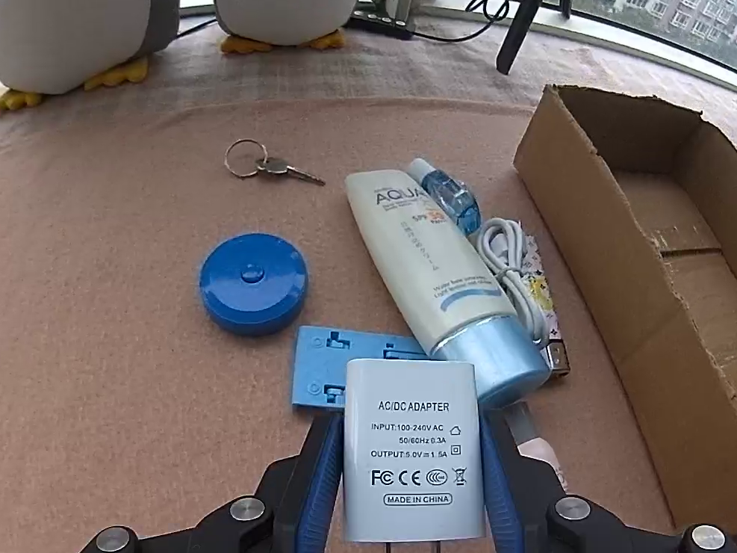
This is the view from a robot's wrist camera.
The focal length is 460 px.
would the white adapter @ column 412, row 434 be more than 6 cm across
No.
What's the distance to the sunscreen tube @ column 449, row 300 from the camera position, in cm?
Approx. 18.2 cm.
